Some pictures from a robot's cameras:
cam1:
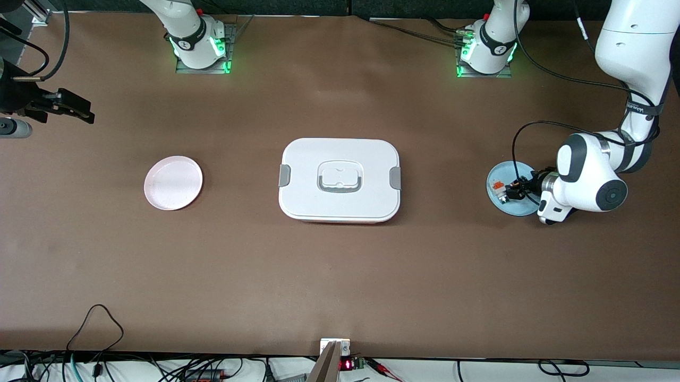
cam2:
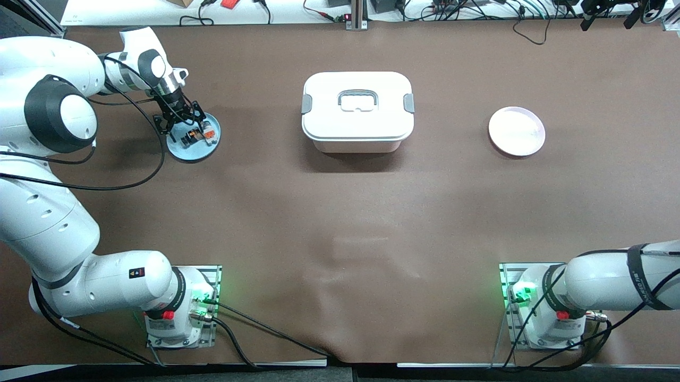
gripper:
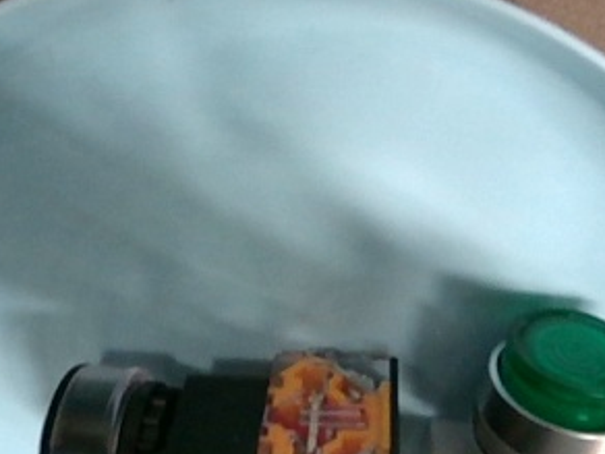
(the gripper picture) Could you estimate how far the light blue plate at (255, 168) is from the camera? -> about 14.1 cm
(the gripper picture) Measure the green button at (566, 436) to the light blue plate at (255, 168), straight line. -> about 6.8 cm
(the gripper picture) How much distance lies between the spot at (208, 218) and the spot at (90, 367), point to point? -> about 4.0 cm
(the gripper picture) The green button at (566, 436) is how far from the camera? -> about 13.5 cm
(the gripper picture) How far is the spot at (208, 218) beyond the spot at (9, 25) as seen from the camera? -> about 2.7 cm
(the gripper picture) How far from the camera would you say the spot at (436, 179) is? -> about 13.9 cm
